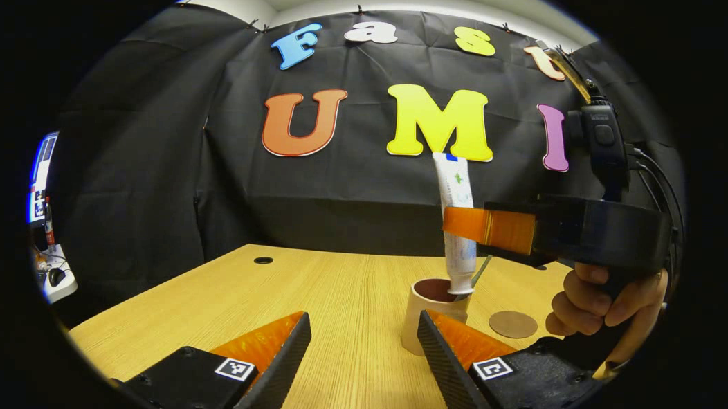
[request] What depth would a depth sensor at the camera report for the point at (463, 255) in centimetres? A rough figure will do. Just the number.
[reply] 19
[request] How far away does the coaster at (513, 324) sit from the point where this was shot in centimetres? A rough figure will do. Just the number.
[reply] 25
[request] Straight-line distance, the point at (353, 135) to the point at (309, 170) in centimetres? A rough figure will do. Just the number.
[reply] 18
